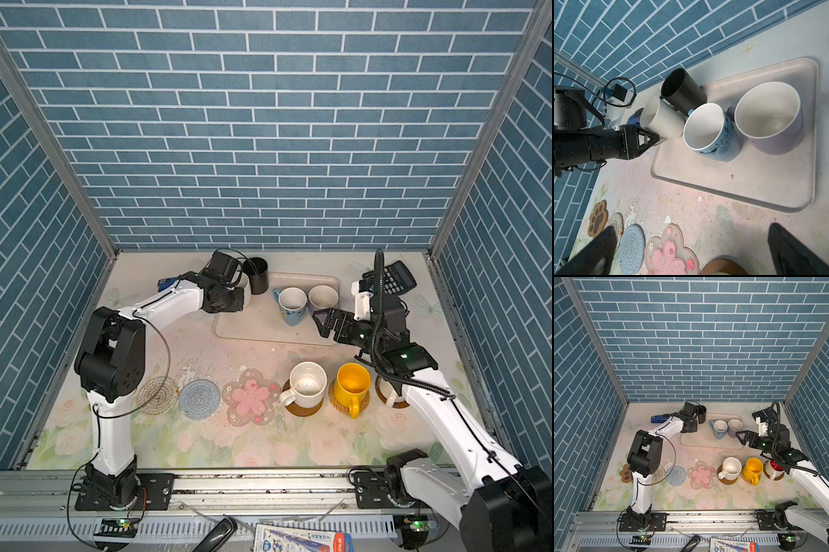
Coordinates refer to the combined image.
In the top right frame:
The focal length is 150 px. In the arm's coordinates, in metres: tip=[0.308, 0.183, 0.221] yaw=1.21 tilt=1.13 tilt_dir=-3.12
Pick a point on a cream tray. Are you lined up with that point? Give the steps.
Cream tray: pixel (752, 181)
Going straight down, the gripper lands at: (773, 236)
Error right in the picture ~ -0.012 m
Error up in the picture ~ 0.084 m
Picture right, in the arm's axes = (cos(yaw), sin(yaw)) = (cos(1.21), sin(1.21)) = (0.353, 0.936)
Picture up, in the arm's axes = (-sin(yaw), cos(yaw)) = (-0.936, 0.353)
Move = error right * picture right + error up * picture up = -0.012 * (0.353, 0.936) + 0.084 * (-0.936, 0.353) = (-0.083, 0.018) m
Target = tip + move = (0.308, 0.183) + (-0.083, 0.018) = (0.225, 0.201) m
Distance to move = sqrt((-0.083)**2 + 0.018**2) = 0.085 m
Lined up (within 0.02 m)? 0.085 >= 0.02, so no
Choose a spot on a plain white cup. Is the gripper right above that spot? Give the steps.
Plain white cup: pixel (662, 119)
Going straight down, the gripper lands at: (773, 236)
Error right in the picture ~ -0.162 m
Error up in the picture ~ 0.228 m
Picture right, in the arm's axes = (cos(yaw), sin(yaw)) = (cos(1.21), sin(1.21)) = (0.353, 0.936)
Picture up, in the arm's axes = (-sin(yaw), cos(yaw)) = (-0.936, 0.353)
Move = error right * picture right + error up * picture up = -0.162 * (0.353, 0.936) + 0.228 * (-0.936, 0.353) = (-0.271, -0.071) m
Target = tip + move = (0.308, 0.183) + (-0.271, -0.071) = (0.037, 0.112) m
Distance to move = sqrt((-0.271)**2 + (-0.071)**2) = 0.280 m
Lined up (within 0.02 m)? 0.280 >= 0.02, so no
